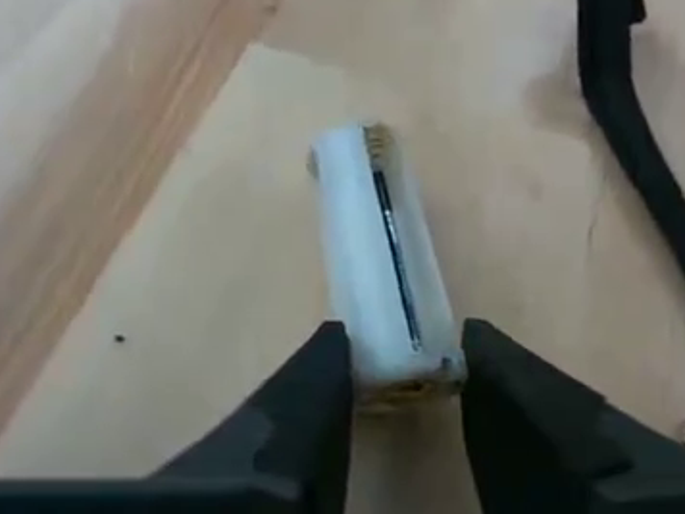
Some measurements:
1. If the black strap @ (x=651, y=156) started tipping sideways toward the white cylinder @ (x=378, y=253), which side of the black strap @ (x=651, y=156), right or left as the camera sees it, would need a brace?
left
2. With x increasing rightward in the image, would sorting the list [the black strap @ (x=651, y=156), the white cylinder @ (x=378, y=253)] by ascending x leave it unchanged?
no
